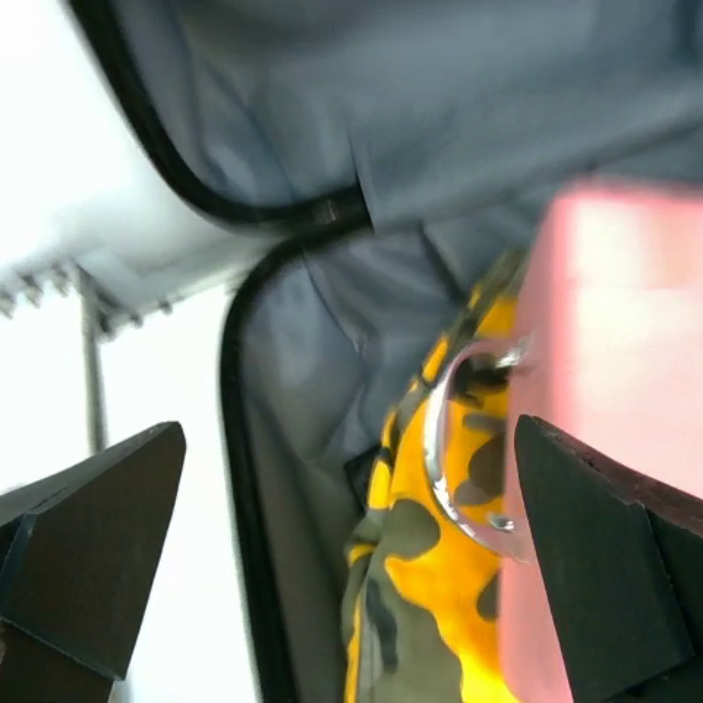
[request] Suppose a sheet of paper hides the photo's left half. Would most of the pink case seen at [690, 337] be hidden?
[reply] No
[request] Would the pink case seen at [690, 337] mostly fit inside a crop of the image's right half?
[reply] Yes
